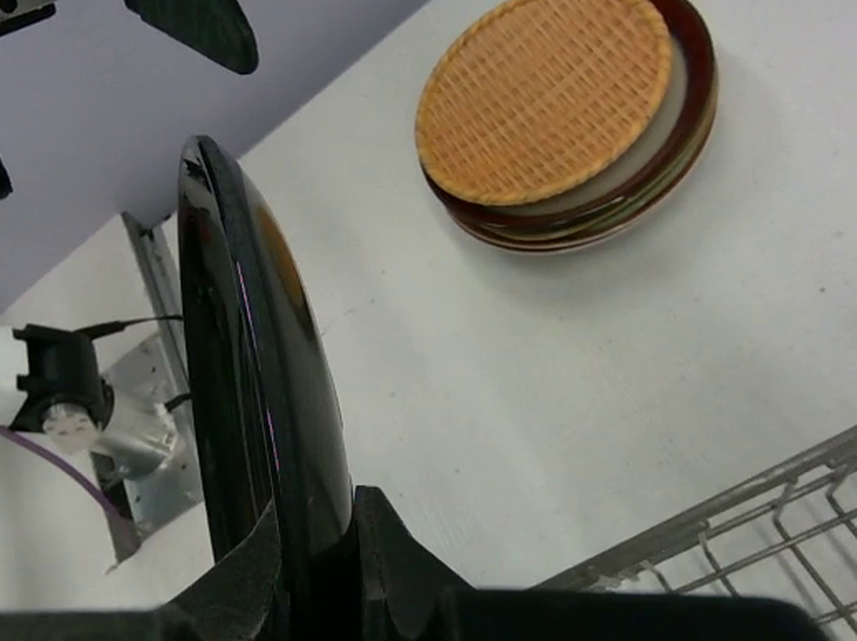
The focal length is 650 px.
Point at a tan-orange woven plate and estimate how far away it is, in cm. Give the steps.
Pixel: (549, 86)
Endpoints: (420, 101), (660, 101)
Size in the image = 660 - 420 = 240 px
True size: about 17.1 cm
Depth = focal length * true size / size in the image = 650 * 17.1 / 240 = 46.3 cm
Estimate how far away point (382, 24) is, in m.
0.698
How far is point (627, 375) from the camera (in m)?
0.444
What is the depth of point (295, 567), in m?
0.100
